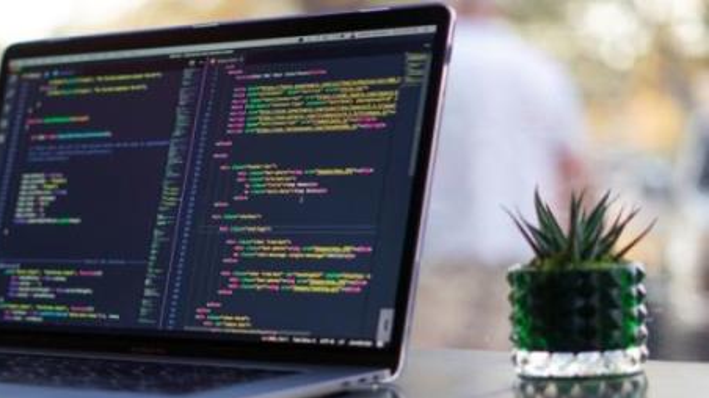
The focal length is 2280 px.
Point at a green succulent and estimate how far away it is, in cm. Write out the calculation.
Position in the image: (578, 234)
Edge pixels: (519, 232), (653, 226)
Span in the image = √((653 - 519)² + (232 - 226)²) = 134 px
Actual span ≈ 7.9 cm
Distance = focal length × actual span / span in the image = 2280 × 7.9 / 134 = 134.4 cm
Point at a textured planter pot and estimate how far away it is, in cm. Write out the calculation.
Position in the image: (578, 322)
Edge pixels: (512, 322), (645, 320)
Span in the image = √((645 - 512)² + (322 - 320)²) = 133 px
Actual span ≈ 7.8 cm
Distance = focal length × actual span / span in the image = 2280 × 7.8 / 133 = 133.7 cm
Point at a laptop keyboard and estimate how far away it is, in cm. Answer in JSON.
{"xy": [61, 369], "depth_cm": 137.0}
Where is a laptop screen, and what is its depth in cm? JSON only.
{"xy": [201, 190], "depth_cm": 144.4}
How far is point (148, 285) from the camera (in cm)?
145.4
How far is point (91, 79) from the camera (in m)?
1.542
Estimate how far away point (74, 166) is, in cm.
152.7
